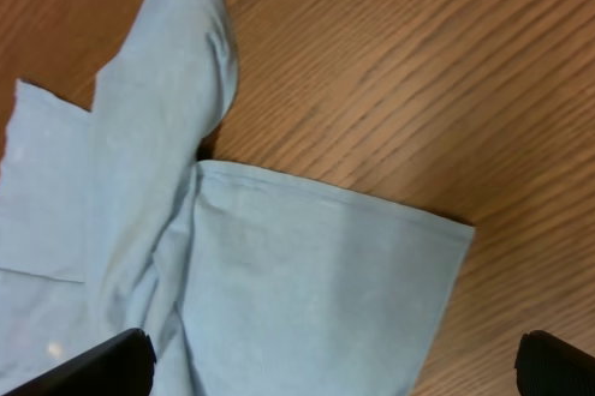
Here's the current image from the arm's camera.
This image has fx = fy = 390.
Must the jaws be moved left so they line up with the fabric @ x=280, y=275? yes
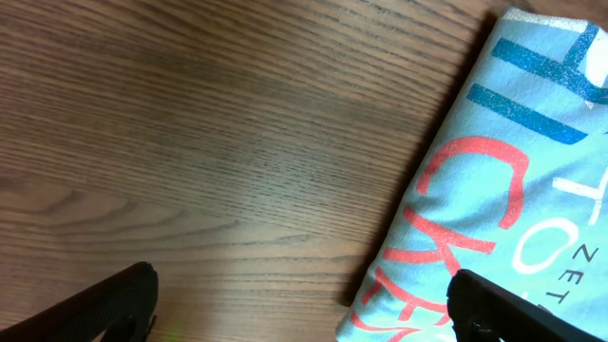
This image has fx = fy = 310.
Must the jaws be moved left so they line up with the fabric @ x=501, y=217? no
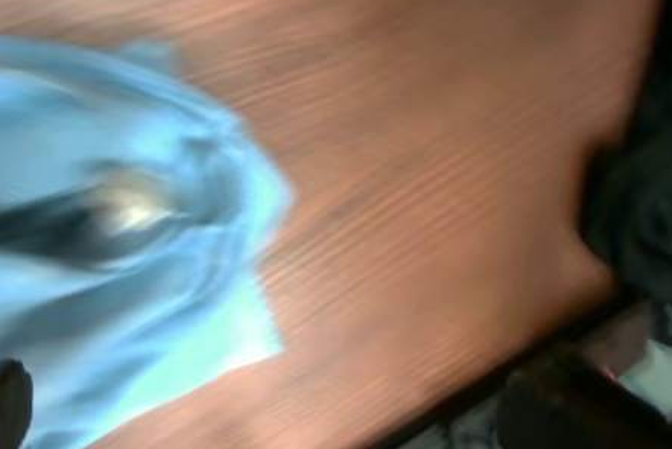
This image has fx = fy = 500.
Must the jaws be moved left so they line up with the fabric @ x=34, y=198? yes
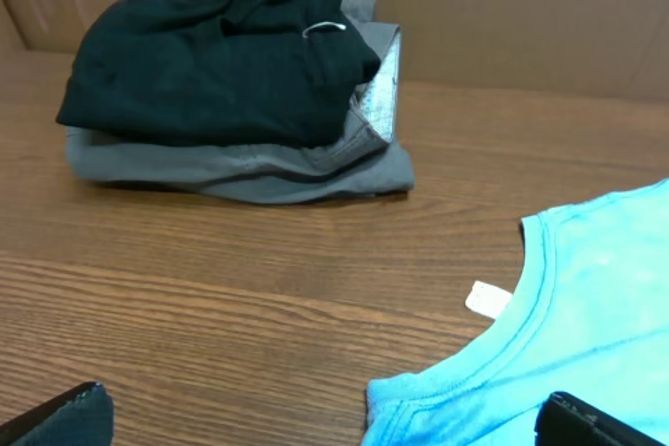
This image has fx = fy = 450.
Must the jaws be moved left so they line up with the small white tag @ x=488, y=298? no
